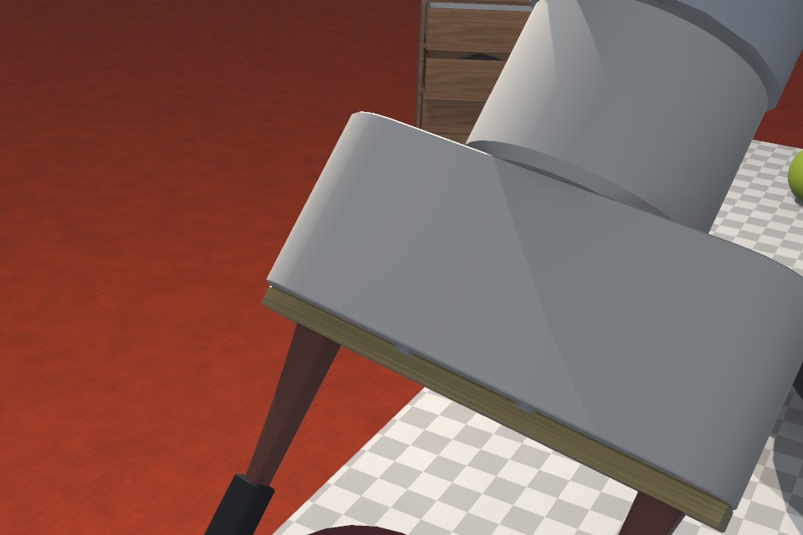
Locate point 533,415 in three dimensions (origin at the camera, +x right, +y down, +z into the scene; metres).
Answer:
(0.032, 0.036, 0.247)

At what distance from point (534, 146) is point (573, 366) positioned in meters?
0.053

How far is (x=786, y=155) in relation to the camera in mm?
1203

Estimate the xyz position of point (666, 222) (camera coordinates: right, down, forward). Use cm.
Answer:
(6.0, -1.0, 23.3)

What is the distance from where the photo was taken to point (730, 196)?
3.537ft

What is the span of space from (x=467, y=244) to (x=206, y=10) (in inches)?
194.50

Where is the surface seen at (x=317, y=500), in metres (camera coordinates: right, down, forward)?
(-0.049, 0.137, 0.603)

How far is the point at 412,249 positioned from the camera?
0.253 metres

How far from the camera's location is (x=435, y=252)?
0.822 ft

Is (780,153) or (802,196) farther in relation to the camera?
(780,153)

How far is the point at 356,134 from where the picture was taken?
0.270 m

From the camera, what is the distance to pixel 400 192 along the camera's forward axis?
0.259m

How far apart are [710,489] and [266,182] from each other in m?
2.752

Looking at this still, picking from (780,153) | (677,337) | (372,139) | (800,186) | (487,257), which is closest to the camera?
(677,337)

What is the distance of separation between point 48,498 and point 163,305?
0.664m

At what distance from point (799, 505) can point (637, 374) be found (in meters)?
0.449

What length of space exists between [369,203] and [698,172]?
0.266 ft

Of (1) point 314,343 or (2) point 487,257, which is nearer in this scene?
(2) point 487,257

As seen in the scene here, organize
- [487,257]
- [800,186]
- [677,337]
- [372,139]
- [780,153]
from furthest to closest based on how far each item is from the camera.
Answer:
[780,153]
[800,186]
[372,139]
[487,257]
[677,337]

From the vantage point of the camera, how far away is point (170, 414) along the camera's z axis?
1863 mm

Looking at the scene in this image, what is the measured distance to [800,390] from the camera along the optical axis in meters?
0.677

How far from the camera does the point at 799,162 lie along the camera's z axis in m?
1.040
